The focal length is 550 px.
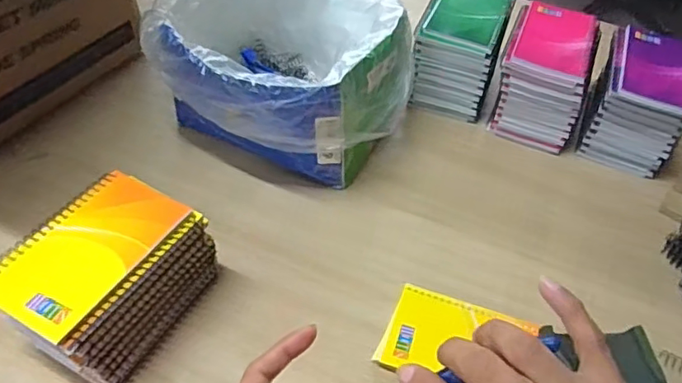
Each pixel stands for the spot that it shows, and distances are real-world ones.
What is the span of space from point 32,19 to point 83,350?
0.371m

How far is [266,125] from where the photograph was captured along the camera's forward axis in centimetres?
51.8

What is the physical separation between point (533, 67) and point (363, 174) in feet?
0.733

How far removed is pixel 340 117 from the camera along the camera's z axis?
525 millimetres

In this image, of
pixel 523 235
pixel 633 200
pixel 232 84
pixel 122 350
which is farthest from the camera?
pixel 633 200

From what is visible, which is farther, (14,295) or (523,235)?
(523,235)

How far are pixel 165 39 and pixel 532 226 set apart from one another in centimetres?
41.2

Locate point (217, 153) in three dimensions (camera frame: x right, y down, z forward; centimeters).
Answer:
(-13.9, -4.5, 64.3)

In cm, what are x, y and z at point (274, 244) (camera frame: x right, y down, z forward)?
(-6.4, 5.1, 55.7)

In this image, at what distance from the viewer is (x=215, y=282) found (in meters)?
0.517

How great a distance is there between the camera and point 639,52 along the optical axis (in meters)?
0.617

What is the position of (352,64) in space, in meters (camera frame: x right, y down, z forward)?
(0.012, -0.121, 0.516)

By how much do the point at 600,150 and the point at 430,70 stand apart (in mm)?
226

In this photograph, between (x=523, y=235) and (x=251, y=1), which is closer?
(x=523, y=235)

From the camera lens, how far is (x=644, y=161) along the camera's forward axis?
24.37 inches

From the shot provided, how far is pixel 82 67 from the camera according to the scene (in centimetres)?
67.2

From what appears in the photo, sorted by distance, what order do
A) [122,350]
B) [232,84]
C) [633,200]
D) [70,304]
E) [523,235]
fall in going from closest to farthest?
[70,304] < [122,350] < [232,84] < [523,235] < [633,200]

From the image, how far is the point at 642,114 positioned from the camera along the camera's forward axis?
23.08 inches

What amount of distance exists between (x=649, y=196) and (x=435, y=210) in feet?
0.869

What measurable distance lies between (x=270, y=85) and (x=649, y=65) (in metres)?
0.433

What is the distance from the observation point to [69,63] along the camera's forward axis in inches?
25.78

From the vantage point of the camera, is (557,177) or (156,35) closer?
(156,35)

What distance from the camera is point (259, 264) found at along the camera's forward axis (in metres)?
0.537
